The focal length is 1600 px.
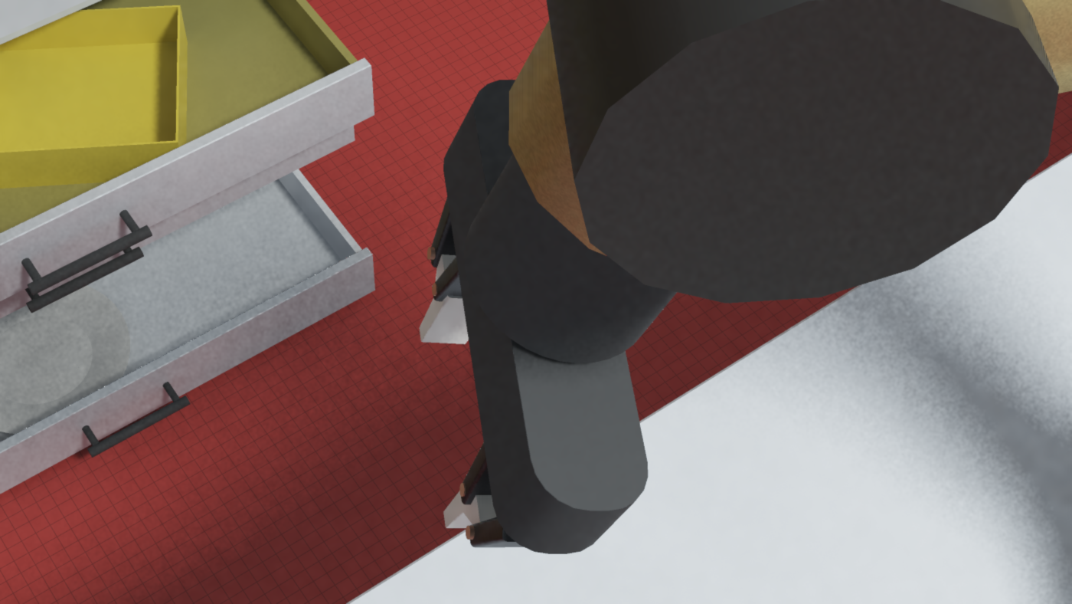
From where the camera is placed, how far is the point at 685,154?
1.119 feet

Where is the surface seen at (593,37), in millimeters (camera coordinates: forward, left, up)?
(338, -12, 56)

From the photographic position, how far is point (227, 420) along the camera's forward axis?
68.88 inches

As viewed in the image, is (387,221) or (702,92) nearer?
(702,92)

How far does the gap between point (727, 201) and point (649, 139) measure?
0.102 feet

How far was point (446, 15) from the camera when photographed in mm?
2101

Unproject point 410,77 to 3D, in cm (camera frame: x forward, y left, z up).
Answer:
(203.8, 16.0, 28.6)

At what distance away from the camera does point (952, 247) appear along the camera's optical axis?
105.5 cm

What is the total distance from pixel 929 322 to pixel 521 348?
23.85 inches

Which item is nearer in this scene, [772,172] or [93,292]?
[772,172]

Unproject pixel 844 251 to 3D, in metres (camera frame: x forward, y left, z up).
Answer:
(0.379, -0.073, 0.012)

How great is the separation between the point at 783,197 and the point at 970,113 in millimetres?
44

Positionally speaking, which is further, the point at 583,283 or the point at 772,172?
the point at 583,283

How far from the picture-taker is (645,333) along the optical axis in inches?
72.29

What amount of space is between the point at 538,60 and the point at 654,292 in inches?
3.00

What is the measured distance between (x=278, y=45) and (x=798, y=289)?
1.28m

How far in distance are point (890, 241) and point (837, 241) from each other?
0.01 metres

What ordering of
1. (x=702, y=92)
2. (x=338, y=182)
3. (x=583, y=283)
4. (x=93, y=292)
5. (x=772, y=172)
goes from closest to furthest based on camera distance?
(x=702, y=92)
(x=772, y=172)
(x=583, y=283)
(x=93, y=292)
(x=338, y=182)

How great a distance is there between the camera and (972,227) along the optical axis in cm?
37.6

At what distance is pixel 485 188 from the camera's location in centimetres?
49.9

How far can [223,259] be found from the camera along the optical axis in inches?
73.06

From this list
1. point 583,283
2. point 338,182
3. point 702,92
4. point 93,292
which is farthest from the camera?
point 338,182

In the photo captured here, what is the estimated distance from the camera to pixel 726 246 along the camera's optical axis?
1.219ft
